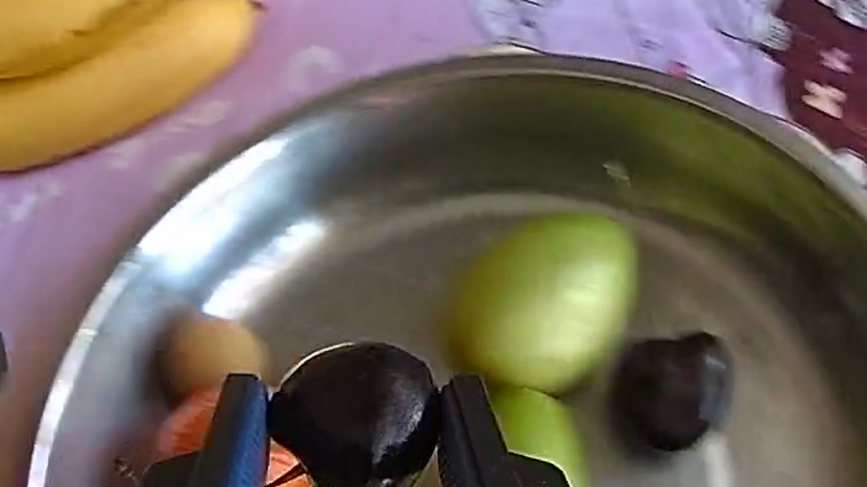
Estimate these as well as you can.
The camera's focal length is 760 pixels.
Compared with the steel bowl at (333, 230), is the dark cherry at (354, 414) closer to the camera or farther from it?
closer

For reaching the dark cherry, does the steel bowl at (333, 230) go up or down in the picture?
down

Can you confirm whether the dark cherry is narrower than 6 cm? Answer yes or no.
yes

